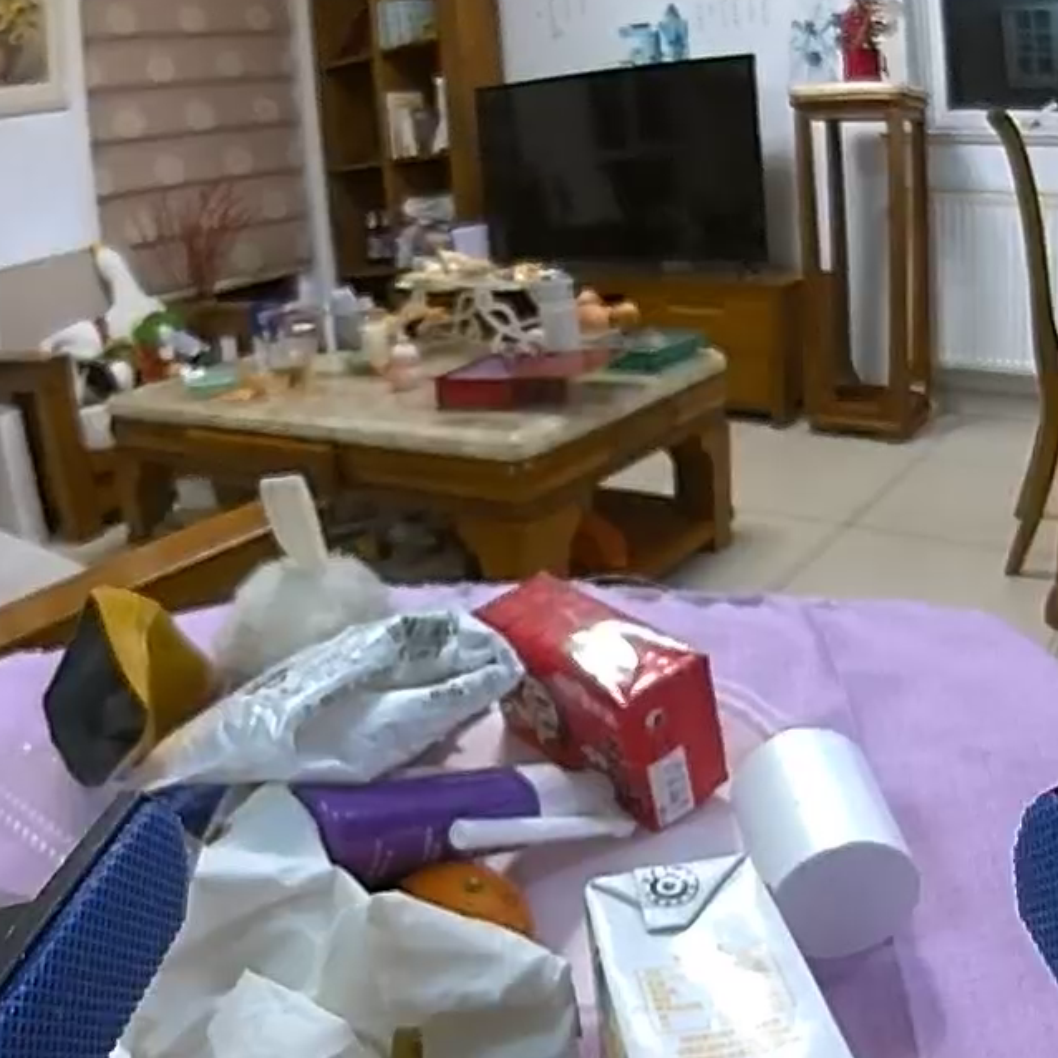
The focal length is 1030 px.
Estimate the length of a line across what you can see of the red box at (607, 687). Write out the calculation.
True size ~ 4.9 cm
Endpoints: (554, 761), (651, 629)
Apparent size = sqrt((651 - 554)**2 + (761 - 629)**2) = 164 px
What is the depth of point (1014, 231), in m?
3.16
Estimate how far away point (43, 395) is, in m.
2.70
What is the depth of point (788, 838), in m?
0.23
